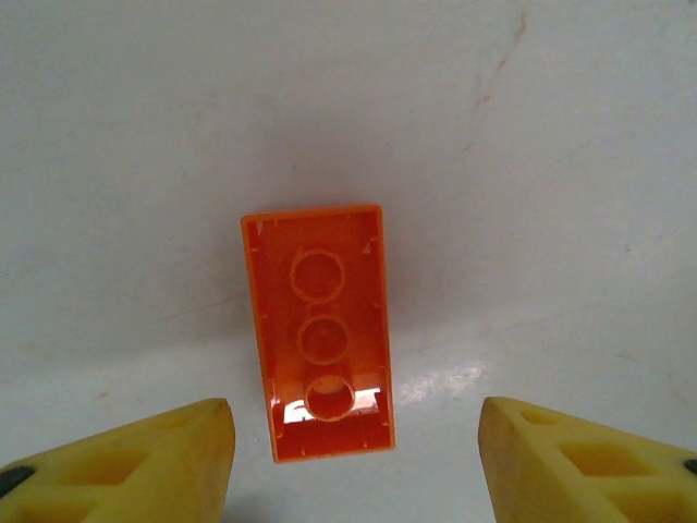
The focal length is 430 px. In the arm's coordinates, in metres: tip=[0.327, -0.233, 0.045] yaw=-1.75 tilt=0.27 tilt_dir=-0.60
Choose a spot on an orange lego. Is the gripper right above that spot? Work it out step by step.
Orange lego: pixel (321, 326)
Where the gripper would land: (349, 388)
Gap right in the image ≈ -0.006 m
Gap up in the image ≈ 0.017 m
Image right, in the arm's axes = (cos(yaw), sin(yaw)) = (cos(-1.75), sin(-1.75)) = (-0.178, -0.984)
Image up, in the arm's axes = (-sin(yaw), cos(yaw)) = (0.984, -0.178)
Move = gap right × image right + gap up × image up = -0.006 × (-0.178, -0.984) + 0.017 × (0.984, -0.178) = (0.018, 0.003) m
Goal = tip + move = (0.327, -0.233) + (0.018, 0.003) = (0.345, -0.230) m
Length of the move = √(0.018² + 0.003²) = 0.018 m
Lined up (within 0.02 m)? 0.018 < 0.02, so yes
